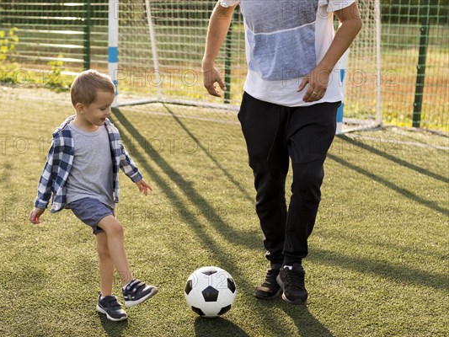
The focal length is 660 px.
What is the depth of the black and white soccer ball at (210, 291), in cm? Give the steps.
Opposite edges: (184, 291), (236, 291)
Real span: about 26.4 cm
Apparent span = 236 - 184 = 52 px
Depth = focal length * real span / apparent span = 660 * 26.4 / 52 = 335.1 cm
